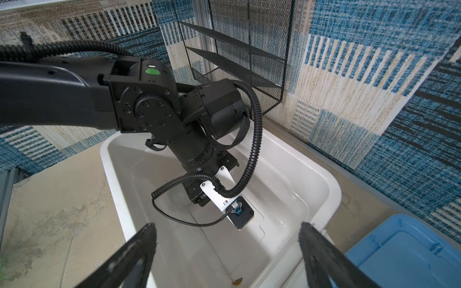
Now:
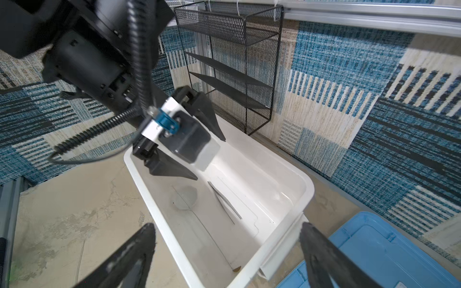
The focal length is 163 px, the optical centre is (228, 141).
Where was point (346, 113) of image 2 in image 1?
[384, 88]
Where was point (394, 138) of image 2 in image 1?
[454, 121]
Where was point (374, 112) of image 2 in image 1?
[428, 84]
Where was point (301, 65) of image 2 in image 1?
[323, 26]
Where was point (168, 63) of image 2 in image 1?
[163, 38]
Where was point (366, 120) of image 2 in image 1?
[414, 97]
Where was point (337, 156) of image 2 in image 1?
[366, 144]
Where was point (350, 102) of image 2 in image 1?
[391, 73]
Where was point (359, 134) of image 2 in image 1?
[400, 116]
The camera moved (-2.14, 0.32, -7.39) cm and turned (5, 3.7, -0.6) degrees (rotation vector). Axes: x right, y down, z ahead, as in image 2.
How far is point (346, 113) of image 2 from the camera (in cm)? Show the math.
Same point in image 1: (384, 88)
Lens distortion: small
With the camera's turn undone = (384, 88) rotated by (-5, -3.7, 0.6) degrees = (362, 107)
Shift in x = 362 - 346 = 16 px
Pixels from centre = 362 - 228 = 134 px
Depth = (focal length * move right - pixels from centre * move ahead) / shift = (163 * (-2.14) - 134 * (-7.39)) / 16 = (-348.82 - (-990.26)) / 16 = 641.44 / 16 = 40.1 cm
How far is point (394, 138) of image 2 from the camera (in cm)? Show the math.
Same point in image 1: (454, 121)
Lens distortion: small
With the camera's turn undone = (454, 121) rotated by (-5, -3.7, 0.6) degrees = (425, 138)
Shift in x = 425 - 394 = 31 px
Pixels from centre = 425 - 228 = 197 px
Depth = (focal length * move right - pixels from centre * move ahead) / shift = (163 * (-2.14) - 197 * (-7.39)) / 31 = (-348.82 - (-1455.83)) / 31 = 1107.01 / 31 = 35.7 cm
